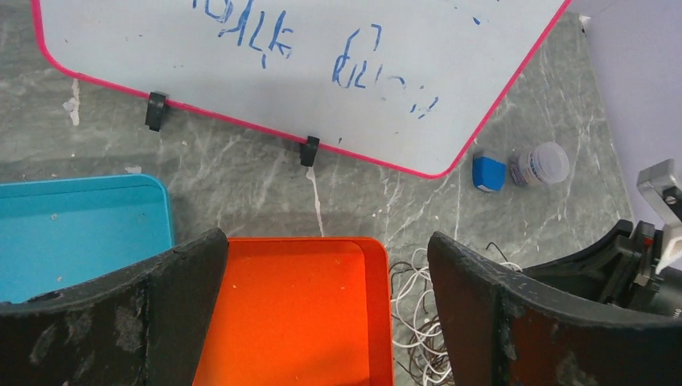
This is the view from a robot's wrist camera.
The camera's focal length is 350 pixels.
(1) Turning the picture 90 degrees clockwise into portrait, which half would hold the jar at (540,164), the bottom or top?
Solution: Bottom.
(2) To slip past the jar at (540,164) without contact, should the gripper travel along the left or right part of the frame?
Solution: Left.
